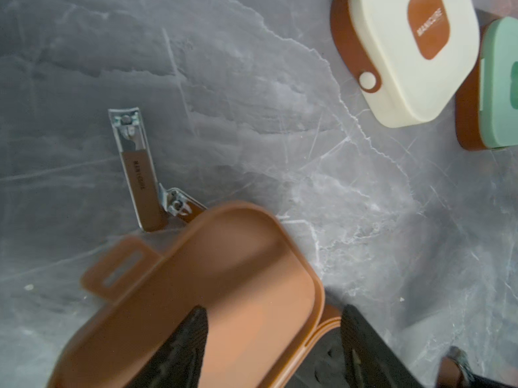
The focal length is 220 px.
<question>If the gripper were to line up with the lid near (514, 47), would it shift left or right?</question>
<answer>right</answer>
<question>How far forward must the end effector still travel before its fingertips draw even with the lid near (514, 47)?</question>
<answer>17.3 cm</answer>
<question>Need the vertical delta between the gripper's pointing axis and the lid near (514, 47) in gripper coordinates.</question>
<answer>up: 10.7 cm</answer>
